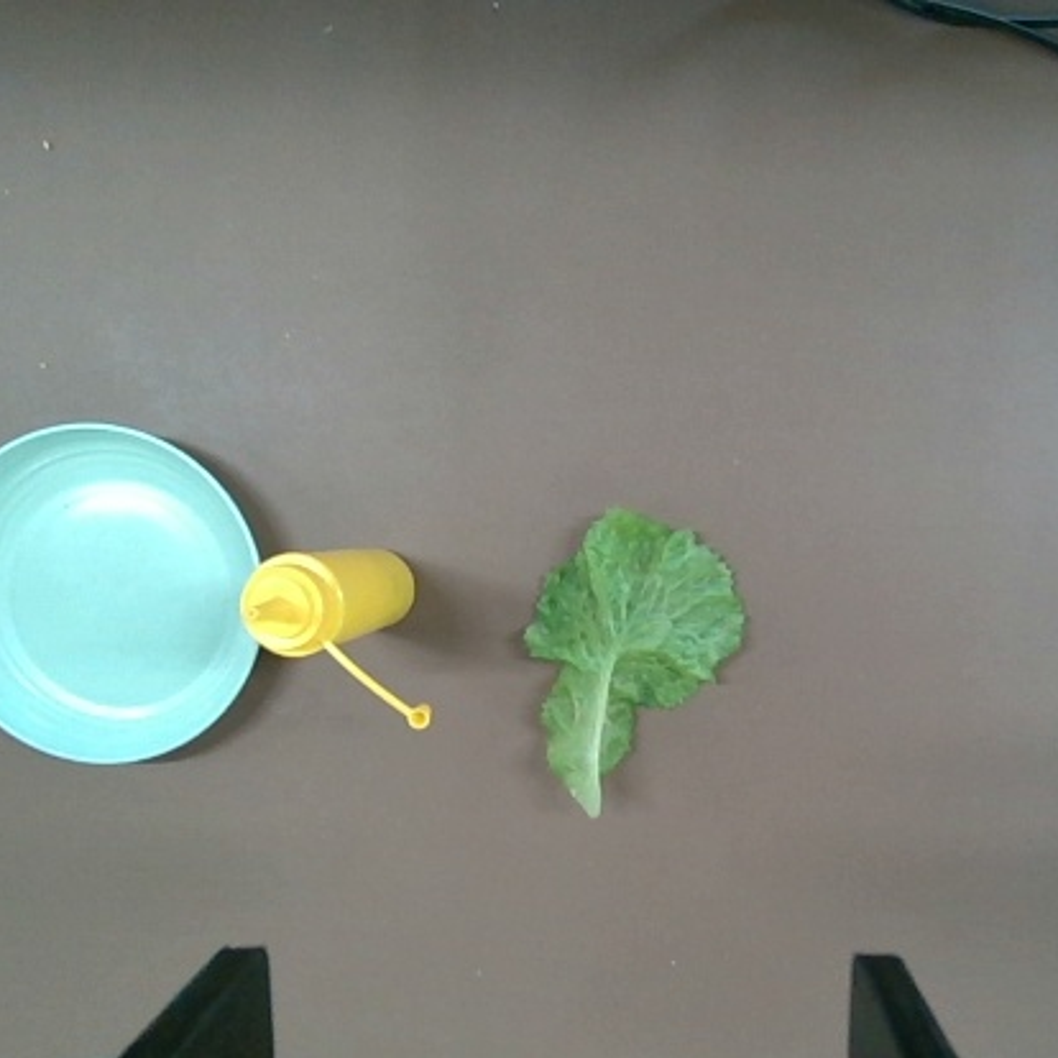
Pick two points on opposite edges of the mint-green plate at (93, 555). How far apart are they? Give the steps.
Real size ≈ 19.8 cm
Opposite edges: (93, 425), (93, 762)
Size in the image = 762 - 425 = 337 px
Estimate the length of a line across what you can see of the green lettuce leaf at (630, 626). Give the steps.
Real size ≈ 14.0 cm
Opposite edges: (545, 726), (702, 544)
Size in the image = sqrt((702 - 545)^2 + (726 - 544)^2) = 240 px
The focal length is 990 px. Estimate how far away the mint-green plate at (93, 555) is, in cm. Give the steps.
Depth = focal length * real size / size in the image = 990 * 19.8 / 337 = 58.2 cm
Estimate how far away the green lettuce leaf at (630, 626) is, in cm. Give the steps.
Depth = focal length * real size / size in the image = 990 * 14.0 / 240 = 57.8 cm
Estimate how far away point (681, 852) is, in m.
0.603
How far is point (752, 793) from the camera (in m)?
0.598
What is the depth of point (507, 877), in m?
0.607
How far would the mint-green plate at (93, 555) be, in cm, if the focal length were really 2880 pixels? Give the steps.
Depth = focal length * real size / size in the image = 2880 * 19.8 / 337 = 169.2 cm
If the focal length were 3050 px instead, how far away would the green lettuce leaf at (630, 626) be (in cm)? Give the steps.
Depth = focal length * real size / size in the image = 3050 * 14.0 / 240 = 177.9 cm
